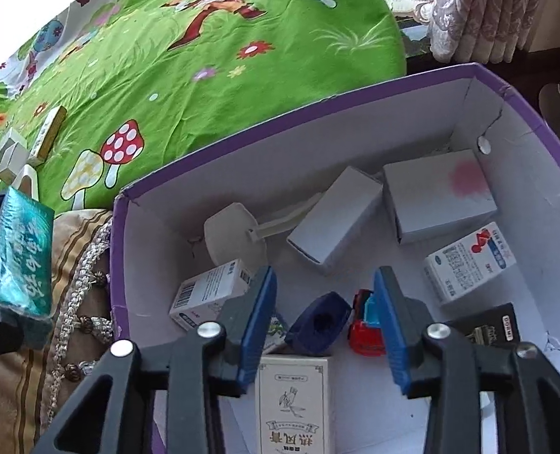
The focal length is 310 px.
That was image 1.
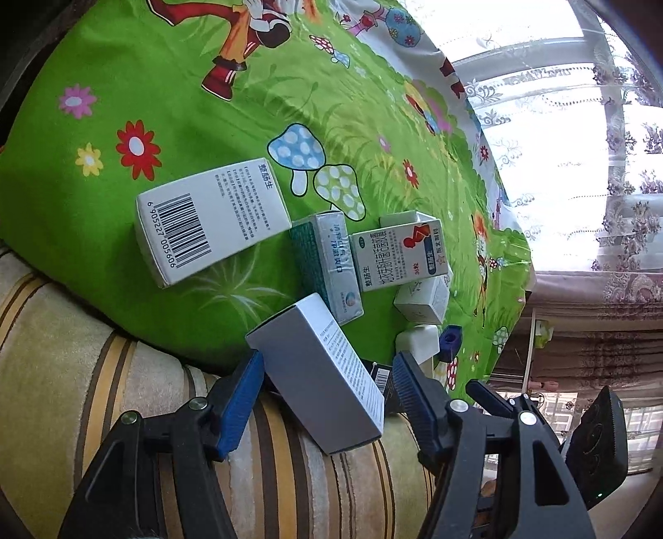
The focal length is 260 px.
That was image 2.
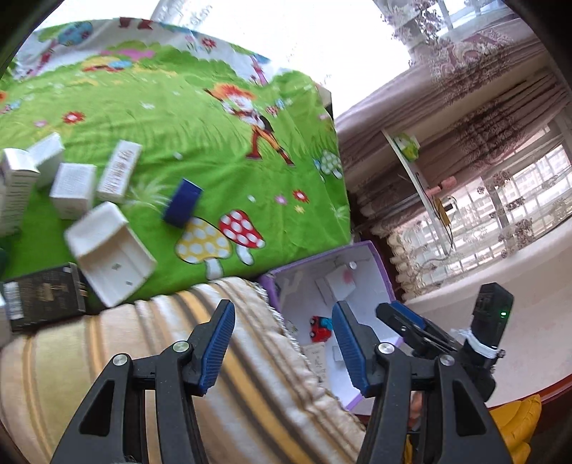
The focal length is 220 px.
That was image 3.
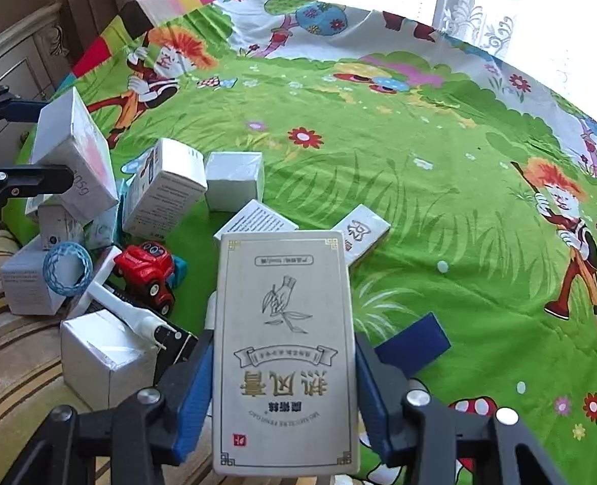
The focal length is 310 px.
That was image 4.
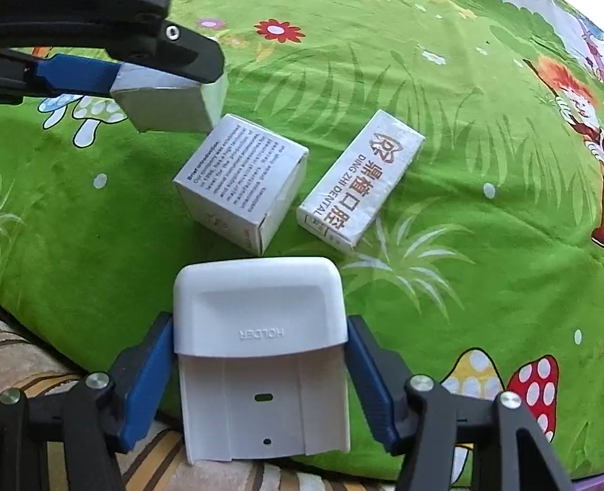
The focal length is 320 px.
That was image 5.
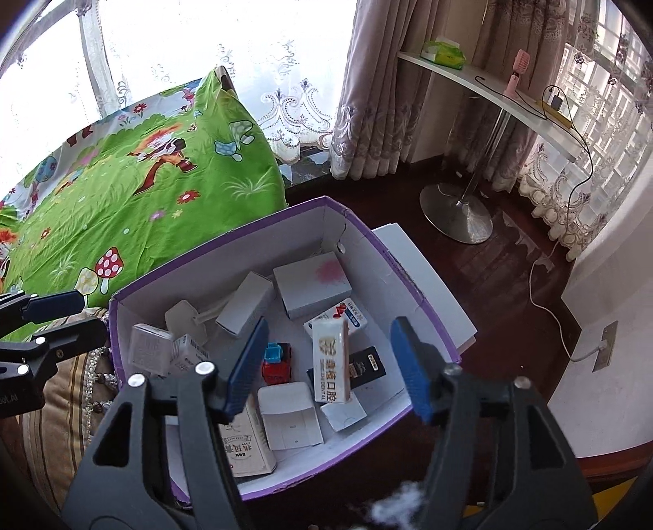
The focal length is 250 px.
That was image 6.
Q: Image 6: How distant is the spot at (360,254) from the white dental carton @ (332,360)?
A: 5.1 inches
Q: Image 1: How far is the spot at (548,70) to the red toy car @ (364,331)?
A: 54.9 inches
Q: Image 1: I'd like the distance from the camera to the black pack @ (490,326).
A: 6.8 inches
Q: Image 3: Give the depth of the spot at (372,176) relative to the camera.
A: 61.5 inches
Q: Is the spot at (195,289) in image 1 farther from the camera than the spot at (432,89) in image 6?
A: no
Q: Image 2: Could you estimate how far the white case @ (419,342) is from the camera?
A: 9.3 inches
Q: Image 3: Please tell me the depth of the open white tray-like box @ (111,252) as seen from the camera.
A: 6.3 inches
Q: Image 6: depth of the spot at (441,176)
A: 53.5 inches
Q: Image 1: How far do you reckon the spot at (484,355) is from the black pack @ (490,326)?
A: 5.9 inches
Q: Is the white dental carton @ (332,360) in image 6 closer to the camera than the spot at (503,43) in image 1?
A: yes
